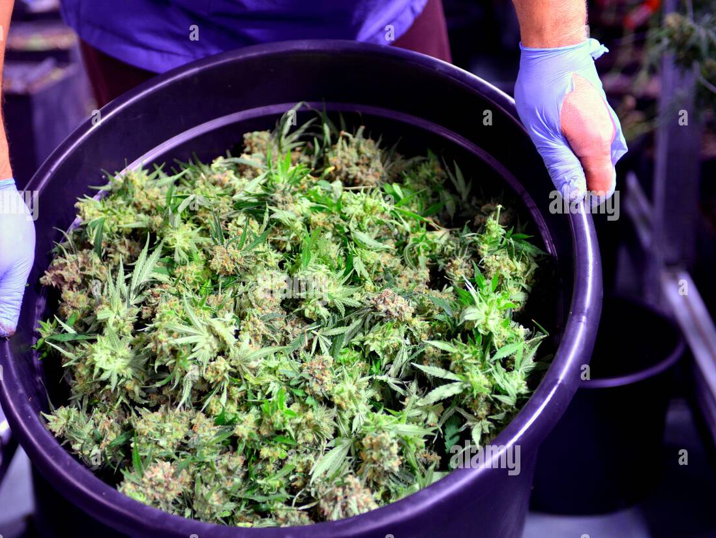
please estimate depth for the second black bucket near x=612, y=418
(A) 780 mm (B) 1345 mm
B
